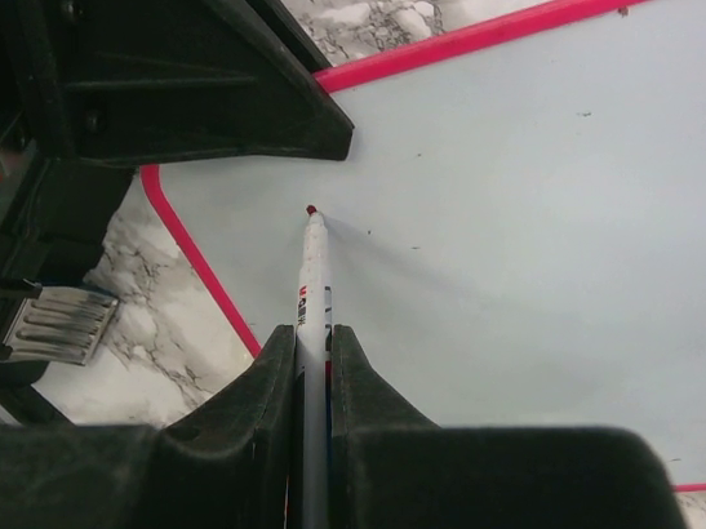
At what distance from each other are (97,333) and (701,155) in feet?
1.398

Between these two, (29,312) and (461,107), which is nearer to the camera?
(461,107)

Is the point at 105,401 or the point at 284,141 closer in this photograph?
the point at 284,141

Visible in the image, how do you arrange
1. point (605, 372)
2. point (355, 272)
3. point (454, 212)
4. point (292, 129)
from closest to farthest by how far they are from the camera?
1. point (292, 129)
2. point (454, 212)
3. point (355, 272)
4. point (605, 372)

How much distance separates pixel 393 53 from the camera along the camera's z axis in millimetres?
143

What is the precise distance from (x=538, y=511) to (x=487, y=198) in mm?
141

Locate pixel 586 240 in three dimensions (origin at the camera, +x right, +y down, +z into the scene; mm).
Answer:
(82, -8, 179)

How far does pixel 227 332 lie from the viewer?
40.0 cm

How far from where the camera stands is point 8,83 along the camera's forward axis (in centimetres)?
12.0

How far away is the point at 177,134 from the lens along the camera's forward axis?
0.146m

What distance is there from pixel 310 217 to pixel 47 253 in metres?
0.271

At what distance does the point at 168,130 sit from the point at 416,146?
0.246ft

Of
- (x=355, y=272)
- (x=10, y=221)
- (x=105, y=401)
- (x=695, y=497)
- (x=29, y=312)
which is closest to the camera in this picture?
(x=355, y=272)

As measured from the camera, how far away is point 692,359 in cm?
22.5

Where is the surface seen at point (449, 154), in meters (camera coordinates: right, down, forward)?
(0.031, -0.035, 0.162)

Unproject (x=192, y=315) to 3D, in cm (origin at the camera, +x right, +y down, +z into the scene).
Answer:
(-13.1, 4.2, 41.1)

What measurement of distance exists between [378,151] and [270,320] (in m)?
0.090

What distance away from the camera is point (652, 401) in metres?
0.246

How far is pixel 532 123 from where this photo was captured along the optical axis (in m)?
0.153

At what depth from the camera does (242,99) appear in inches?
5.60

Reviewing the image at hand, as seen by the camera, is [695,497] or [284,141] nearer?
[284,141]

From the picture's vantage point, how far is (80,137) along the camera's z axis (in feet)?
0.438

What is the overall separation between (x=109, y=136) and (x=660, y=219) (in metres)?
0.177
